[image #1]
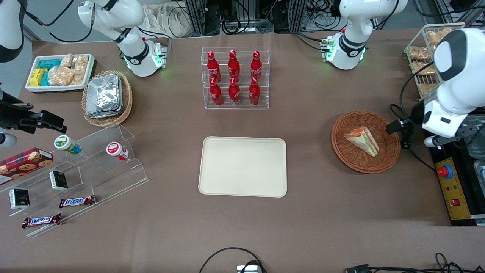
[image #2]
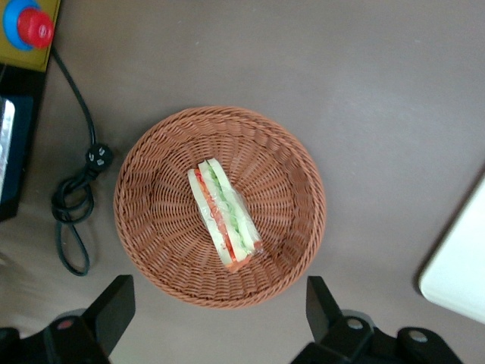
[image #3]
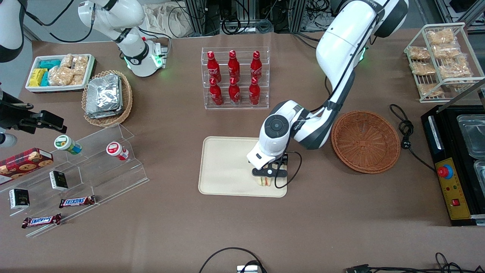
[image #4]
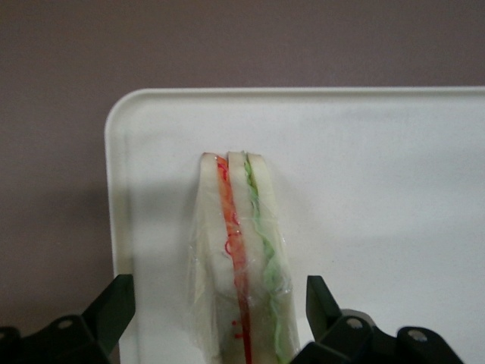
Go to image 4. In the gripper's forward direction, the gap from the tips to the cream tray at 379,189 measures 8.0 centimetres.
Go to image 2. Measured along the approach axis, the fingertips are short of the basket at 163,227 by 28.7 centimetres.
